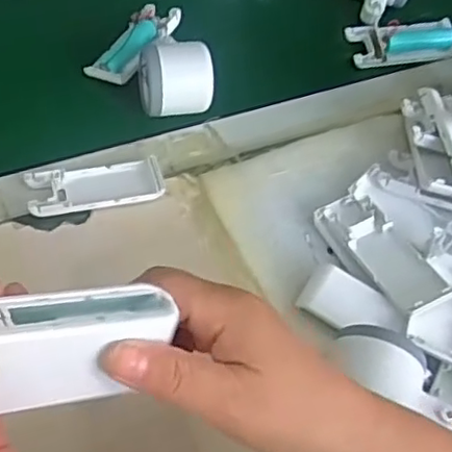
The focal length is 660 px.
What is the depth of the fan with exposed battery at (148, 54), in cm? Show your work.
Opposite edges: (82, 72), (214, 72)
Real size ≈ 11.3 cm
Size in the image = 214 - 82 = 132 px
Depth = focal length · real size / size in the image = 660 · 11.3 / 132 = 56.5 cm
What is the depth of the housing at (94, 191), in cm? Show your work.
Opposite edges: (27, 202), (165, 185)
Real size ≈ 10.9 cm
Size in the image = √((165 - 27)² + (202 - 185)²) = 139 px
Depth = focal length · real size / size in the image = 660 · 10.9 / 139 = 51.8 cm
